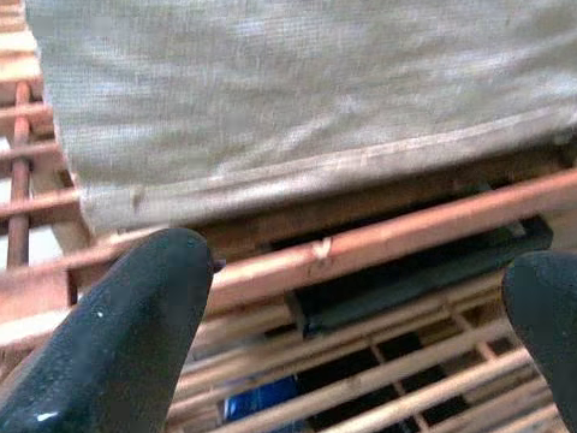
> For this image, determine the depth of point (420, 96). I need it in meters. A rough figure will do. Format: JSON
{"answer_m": 0.19}
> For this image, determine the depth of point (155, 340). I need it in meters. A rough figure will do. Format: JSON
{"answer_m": 0.08}
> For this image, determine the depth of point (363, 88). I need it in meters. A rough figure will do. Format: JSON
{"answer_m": 0.18}
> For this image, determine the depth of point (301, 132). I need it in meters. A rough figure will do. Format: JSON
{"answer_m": 0.18}
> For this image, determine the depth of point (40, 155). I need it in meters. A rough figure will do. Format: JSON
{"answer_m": 0.26}
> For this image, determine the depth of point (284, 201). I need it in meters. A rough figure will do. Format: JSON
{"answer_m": 0.20}
